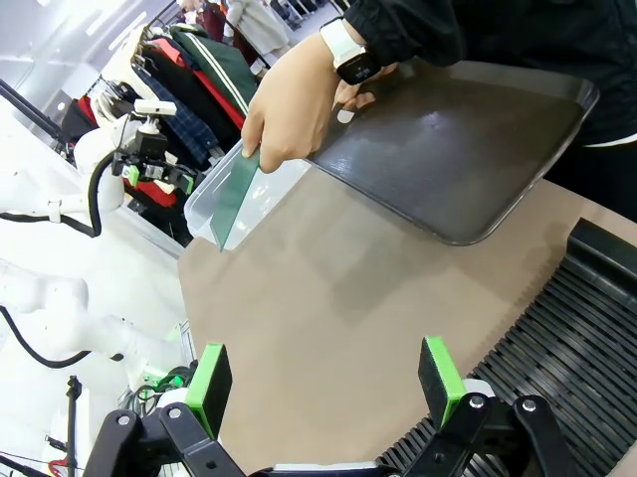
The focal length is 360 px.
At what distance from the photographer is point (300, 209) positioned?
0.719 metres

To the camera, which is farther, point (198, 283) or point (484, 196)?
point (198, 283)

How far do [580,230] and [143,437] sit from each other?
385mm

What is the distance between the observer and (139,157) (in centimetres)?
57.5

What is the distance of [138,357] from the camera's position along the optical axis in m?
0.846

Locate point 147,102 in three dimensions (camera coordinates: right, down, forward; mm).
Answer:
(-311, -263, 566)

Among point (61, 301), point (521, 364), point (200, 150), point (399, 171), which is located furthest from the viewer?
point (200, 150)

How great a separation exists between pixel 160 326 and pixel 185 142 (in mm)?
1019

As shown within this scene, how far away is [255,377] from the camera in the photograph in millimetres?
537

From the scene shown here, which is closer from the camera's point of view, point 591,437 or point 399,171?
point 591,437

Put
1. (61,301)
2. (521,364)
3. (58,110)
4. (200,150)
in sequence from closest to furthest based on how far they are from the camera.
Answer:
(521,364)
(61,301)
(200,150)
(58,110)

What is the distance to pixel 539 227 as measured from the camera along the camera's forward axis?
14.80 inches

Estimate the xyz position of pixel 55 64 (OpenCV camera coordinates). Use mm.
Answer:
(-3246, -2257, 3140)

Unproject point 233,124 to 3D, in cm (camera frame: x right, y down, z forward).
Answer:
(-45.8, -65.4, 180.3)

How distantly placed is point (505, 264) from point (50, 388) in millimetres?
1849

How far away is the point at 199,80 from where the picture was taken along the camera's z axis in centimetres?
161.0

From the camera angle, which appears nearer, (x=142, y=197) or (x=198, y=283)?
(x=198, y=283)

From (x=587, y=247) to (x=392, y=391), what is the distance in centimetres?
26.3

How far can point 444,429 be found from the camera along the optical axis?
0.091 metres

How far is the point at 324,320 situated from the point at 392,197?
0.664 ft

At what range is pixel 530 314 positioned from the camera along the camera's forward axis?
313 mm

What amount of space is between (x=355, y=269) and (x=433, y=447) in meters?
0.448

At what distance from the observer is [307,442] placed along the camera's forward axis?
41.3cm
